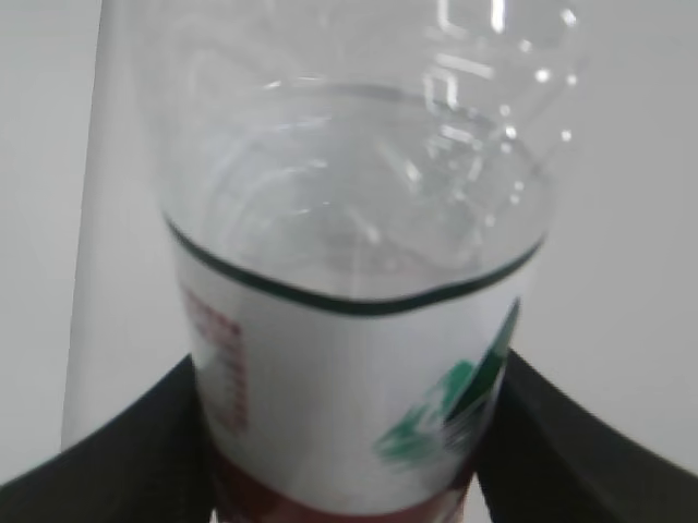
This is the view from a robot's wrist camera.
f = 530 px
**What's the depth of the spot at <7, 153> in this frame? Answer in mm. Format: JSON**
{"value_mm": 483}

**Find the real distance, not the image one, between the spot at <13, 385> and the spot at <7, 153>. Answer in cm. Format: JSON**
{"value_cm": 20.5}

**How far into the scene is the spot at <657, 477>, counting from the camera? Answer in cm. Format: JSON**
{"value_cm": 6.7}

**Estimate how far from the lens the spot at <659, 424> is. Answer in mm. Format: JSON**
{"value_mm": 387}

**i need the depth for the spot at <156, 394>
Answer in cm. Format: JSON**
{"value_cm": 9.0}

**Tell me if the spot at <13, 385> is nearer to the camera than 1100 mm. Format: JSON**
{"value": true}

